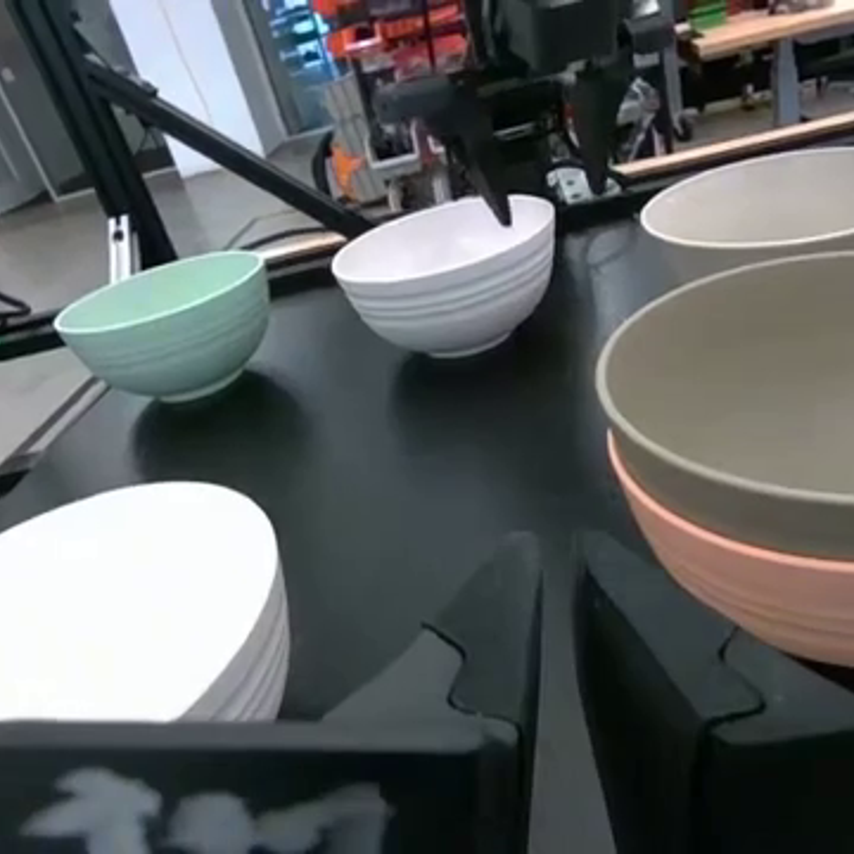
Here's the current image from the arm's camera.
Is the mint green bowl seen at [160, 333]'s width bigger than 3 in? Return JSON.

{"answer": true}

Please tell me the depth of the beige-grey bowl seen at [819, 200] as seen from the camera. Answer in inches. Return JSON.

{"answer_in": 20}

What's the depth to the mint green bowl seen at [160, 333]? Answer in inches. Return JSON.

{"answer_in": 19}

